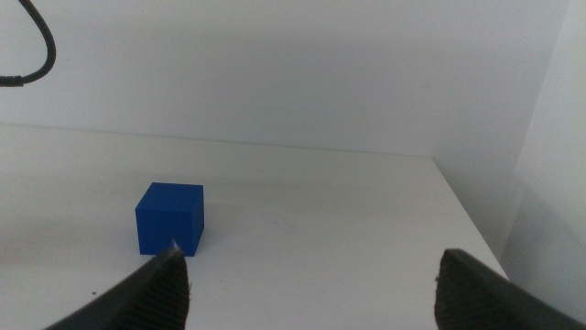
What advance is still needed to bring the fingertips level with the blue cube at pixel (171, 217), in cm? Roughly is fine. That'd be 23 cm.
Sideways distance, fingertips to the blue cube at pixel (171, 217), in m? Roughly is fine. 0.11 m to the left.
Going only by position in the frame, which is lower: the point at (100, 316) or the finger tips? The point at (100, 316) is lower in the frame.
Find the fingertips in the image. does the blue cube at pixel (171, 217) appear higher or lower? In the image, the blue cube at pixel (171, 217) appears higher than the fingertips.
